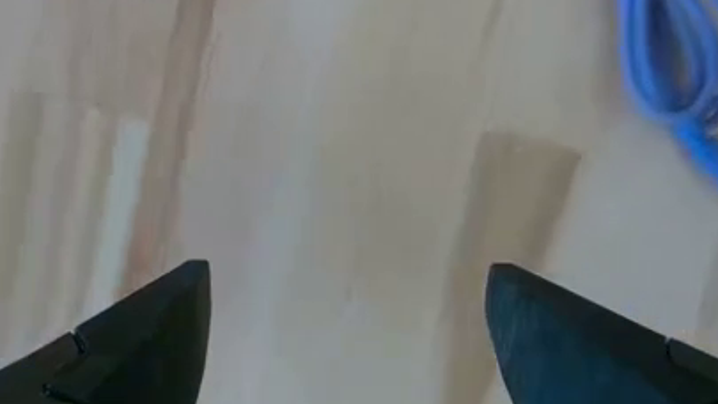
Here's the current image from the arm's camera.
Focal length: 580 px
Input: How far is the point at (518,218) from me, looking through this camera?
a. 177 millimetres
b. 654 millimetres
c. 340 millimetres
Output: a
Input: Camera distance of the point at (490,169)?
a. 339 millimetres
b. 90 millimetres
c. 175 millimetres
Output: c
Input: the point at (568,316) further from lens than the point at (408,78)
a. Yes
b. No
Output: b
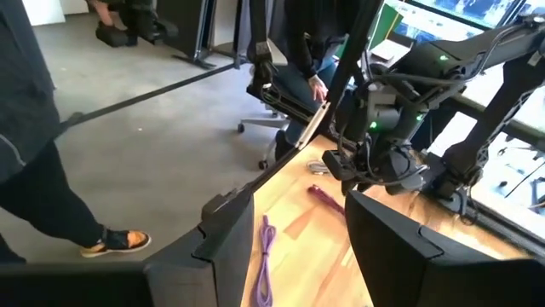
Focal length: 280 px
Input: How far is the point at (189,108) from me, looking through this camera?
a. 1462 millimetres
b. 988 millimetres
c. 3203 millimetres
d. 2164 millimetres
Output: d
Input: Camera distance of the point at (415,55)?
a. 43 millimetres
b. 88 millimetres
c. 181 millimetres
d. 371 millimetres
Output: d
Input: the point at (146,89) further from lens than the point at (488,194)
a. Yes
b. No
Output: a
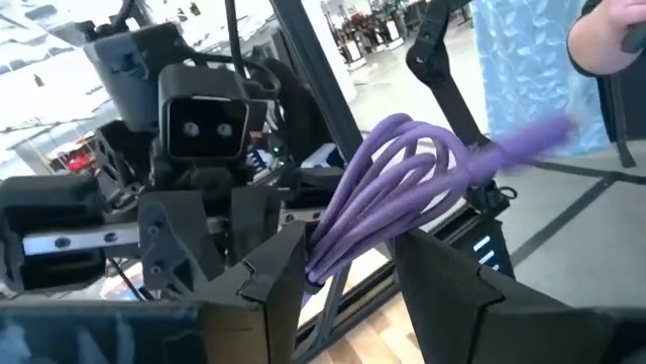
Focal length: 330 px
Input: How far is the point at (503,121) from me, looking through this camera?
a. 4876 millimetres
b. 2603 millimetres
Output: b
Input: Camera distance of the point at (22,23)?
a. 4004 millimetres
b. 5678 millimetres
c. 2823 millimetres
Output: a
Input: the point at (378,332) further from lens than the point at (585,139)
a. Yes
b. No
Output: b
